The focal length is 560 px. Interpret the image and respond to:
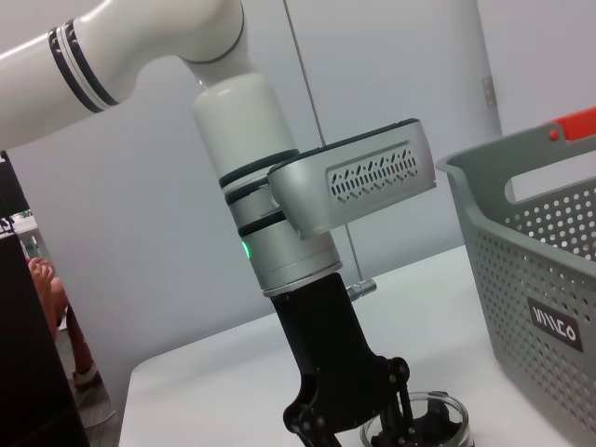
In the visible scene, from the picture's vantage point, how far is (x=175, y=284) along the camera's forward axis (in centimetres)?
81.4

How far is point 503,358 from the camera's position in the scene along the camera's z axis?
1.595 ft

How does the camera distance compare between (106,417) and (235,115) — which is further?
(106,417)

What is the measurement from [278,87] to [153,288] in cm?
33.7

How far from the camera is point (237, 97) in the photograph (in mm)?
388

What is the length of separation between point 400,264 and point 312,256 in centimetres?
51.6

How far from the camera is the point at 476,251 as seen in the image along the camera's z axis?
0.467m

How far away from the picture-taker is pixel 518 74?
0.761 metres

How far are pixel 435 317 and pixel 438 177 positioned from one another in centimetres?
27.7

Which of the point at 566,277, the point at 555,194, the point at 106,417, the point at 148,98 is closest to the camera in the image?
the point at 566,277

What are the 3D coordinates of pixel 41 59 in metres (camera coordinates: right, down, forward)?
(-0.183, -0.116, 0.396)

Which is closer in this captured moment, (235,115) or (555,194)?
(235,115)

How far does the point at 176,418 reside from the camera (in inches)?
23.83

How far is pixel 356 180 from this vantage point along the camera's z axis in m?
0.359

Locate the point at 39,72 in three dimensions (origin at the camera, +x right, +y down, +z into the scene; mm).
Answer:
(-184, -107, 396)

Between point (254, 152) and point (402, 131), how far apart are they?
10.1cm

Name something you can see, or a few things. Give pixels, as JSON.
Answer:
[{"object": "glass cup", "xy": [424, 430]}]

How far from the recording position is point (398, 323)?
26.07 inches
